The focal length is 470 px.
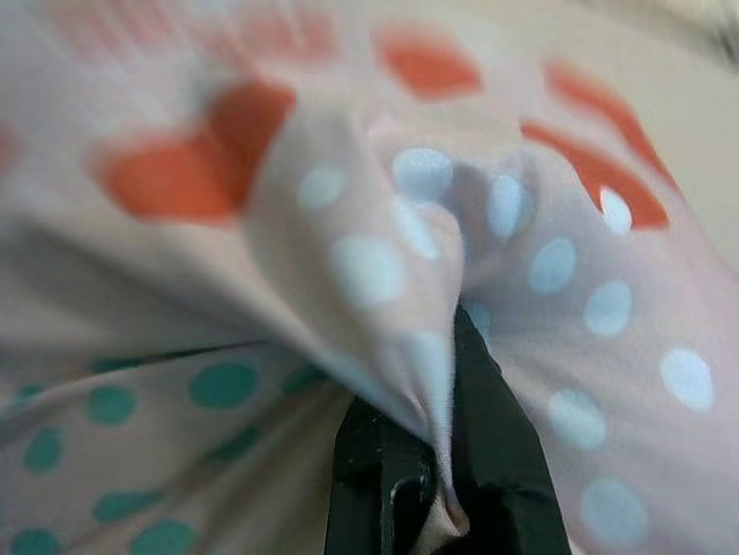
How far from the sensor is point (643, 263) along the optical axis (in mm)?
97

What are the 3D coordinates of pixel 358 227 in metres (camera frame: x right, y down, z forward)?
(-0.003, -0.008, 0.071)

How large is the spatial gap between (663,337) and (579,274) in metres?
0.021

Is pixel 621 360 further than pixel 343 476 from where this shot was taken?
Yes

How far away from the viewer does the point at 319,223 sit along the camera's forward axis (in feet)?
0.243

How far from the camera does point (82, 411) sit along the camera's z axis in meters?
0.095

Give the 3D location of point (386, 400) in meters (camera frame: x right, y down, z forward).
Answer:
(0.002, 0.018, 0.068)

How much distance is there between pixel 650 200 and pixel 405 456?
0.096 metres

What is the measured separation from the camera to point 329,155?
7.8 centimetres

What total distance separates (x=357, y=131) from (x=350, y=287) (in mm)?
29

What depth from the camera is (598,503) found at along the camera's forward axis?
0.268 feet

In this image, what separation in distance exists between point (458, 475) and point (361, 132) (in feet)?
0.187

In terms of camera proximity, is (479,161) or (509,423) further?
(479,161)

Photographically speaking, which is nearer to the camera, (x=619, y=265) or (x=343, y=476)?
(x=343, y=476)

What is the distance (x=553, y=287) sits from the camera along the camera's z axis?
0.307ft

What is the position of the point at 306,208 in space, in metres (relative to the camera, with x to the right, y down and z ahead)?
(-0.011, -0.011, 0.076)

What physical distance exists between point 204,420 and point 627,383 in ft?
0.270

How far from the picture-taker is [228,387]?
0.306ft

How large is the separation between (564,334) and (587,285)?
0.011 metres

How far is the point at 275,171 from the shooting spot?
83 mm

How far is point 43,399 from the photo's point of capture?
0.096m
